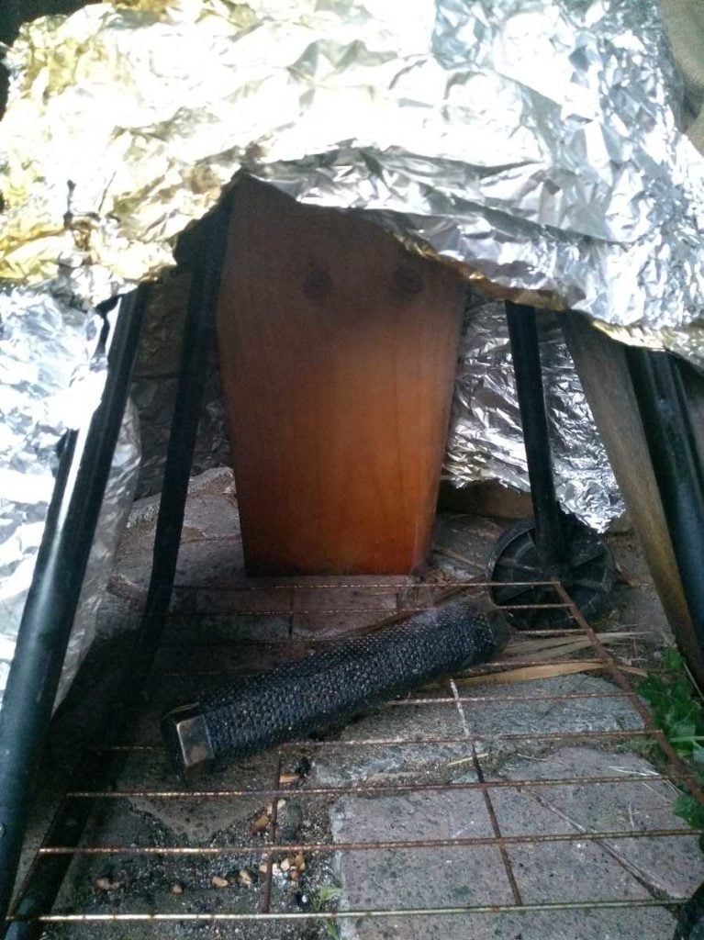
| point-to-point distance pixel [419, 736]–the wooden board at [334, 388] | 317 millimeters. |
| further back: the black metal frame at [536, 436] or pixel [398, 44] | The black metal frame at [536, 436]. |
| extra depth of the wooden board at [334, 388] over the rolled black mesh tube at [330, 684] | 170 millimeters. |
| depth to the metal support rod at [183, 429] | 824 millimeters. |
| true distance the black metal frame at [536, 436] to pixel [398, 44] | 389 millimeters. |
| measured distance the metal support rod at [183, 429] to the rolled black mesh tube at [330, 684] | 238 millimeters. |
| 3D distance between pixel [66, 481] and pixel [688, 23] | 579 millimeters. |
